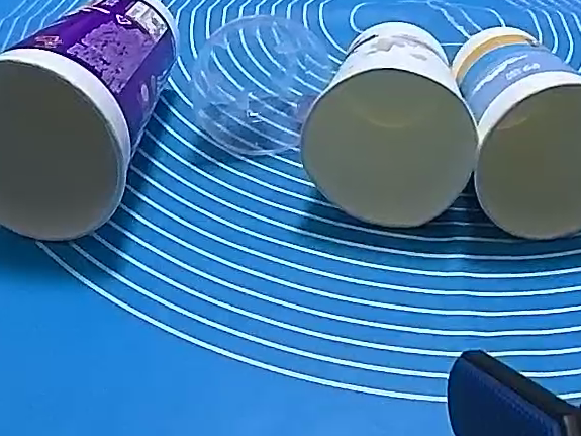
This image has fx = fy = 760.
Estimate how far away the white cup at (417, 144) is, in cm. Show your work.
Physical size ~ 6.6 cm
Opposite edges: (328, 85), (469, 179)
Apparent size = sqrt((469 - 328)**2 + (179 - 85)**2) = 169 px
Depth = focal length * physical size / apparent size = 760 * 6.6 / 169 = 29.7 cm
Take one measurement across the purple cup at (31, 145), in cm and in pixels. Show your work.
Physical size ~ 10.3 cm
Opposite edges: (1, 227), (85, 5)
Apparent size = sqrt((85 - 1)**2 + (227 - 5)**2) = 237 px
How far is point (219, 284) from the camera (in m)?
0.282
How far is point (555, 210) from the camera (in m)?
0.276
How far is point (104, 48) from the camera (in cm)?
30.4
